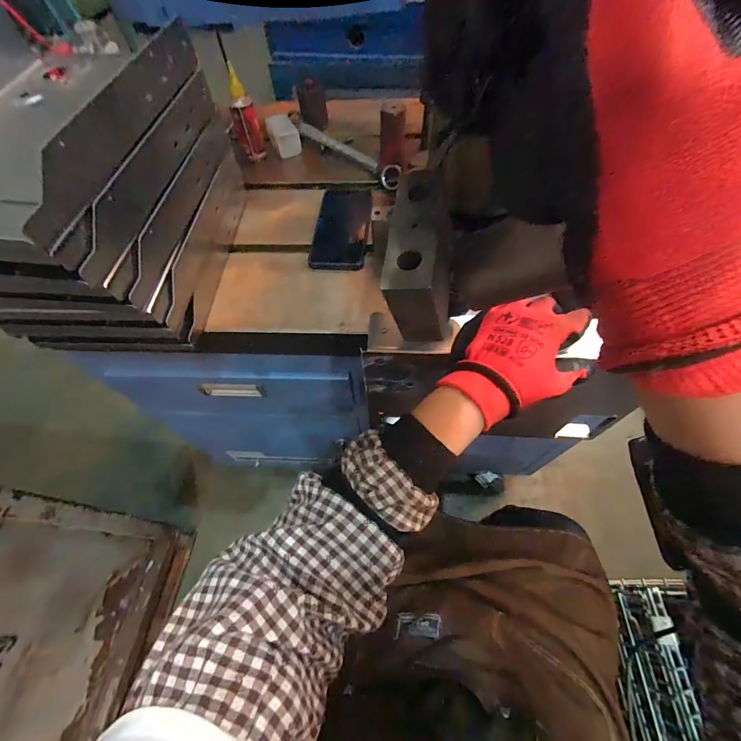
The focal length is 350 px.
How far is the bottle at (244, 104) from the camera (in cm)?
58.5
